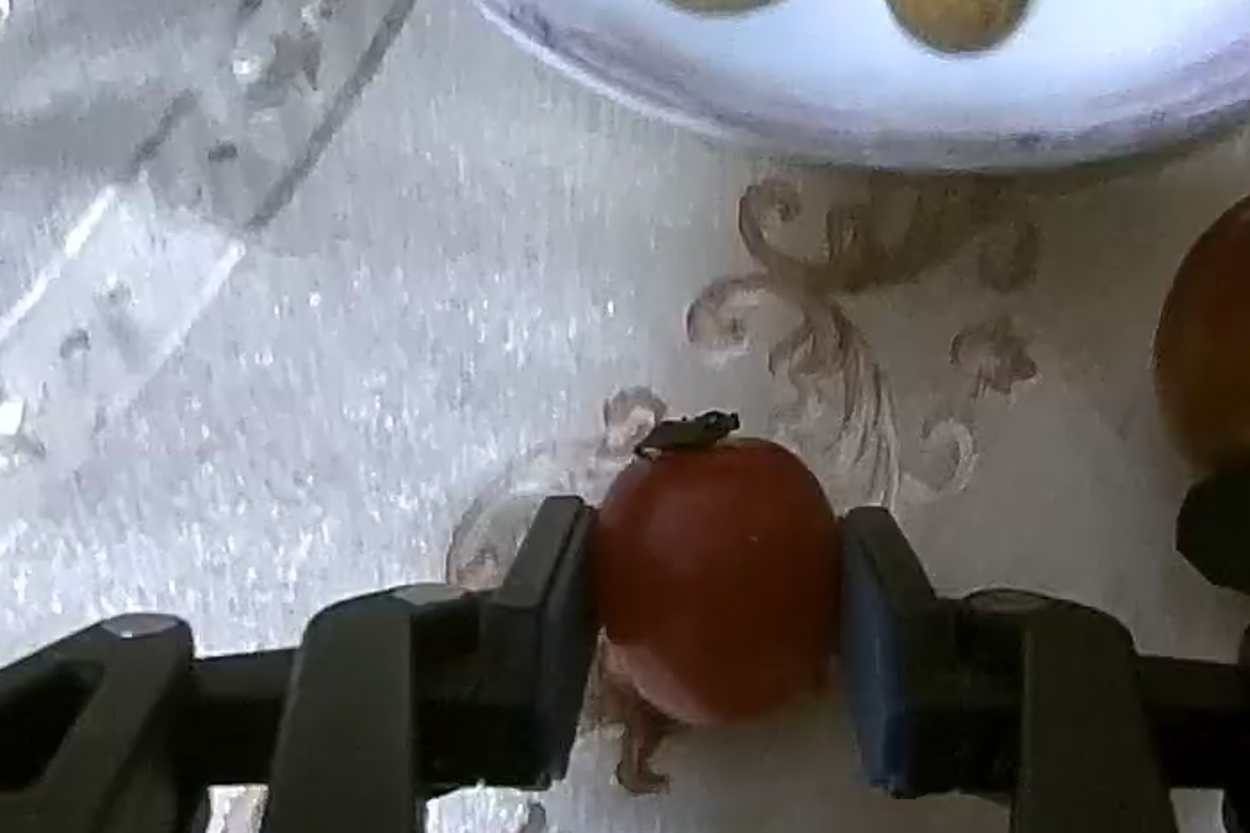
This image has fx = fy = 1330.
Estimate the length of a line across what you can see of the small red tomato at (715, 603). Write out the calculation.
Real span: about 3.7 cm
Opposite edges: (715, 412), (715, 725)
Span in pixels = 725 - 412 = 313 px
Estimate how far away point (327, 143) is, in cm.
22.1
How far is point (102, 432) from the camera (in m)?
0.20
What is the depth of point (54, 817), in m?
0.07
